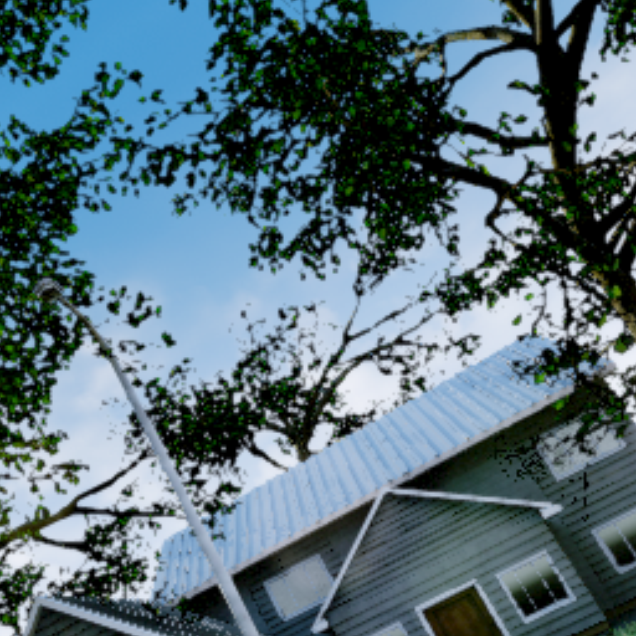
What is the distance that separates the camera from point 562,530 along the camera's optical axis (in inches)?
935

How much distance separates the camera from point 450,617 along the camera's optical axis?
20.6m

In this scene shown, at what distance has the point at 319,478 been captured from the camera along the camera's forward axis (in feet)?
91.2

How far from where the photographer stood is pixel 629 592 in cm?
2290

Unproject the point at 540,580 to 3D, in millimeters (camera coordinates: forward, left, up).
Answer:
(20602, -5520, -6765)

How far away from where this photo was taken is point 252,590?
24.4 m

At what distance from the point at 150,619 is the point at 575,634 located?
10.5 metres

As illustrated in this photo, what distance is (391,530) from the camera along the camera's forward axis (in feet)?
70.7

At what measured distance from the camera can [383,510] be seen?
71.4 ft

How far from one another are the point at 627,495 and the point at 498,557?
16.4 feet

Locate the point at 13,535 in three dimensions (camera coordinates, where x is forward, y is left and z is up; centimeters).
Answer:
(1681, 695, -495)

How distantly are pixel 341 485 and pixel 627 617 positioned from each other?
354 inches

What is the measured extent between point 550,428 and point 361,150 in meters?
12.8

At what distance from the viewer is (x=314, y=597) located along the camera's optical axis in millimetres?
24065

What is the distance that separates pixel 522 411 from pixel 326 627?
8.58 metres

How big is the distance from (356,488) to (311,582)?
328cm

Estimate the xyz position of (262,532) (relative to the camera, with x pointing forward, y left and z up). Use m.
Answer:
(25.72, 1.82, -7.19)

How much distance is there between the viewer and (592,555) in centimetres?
2339
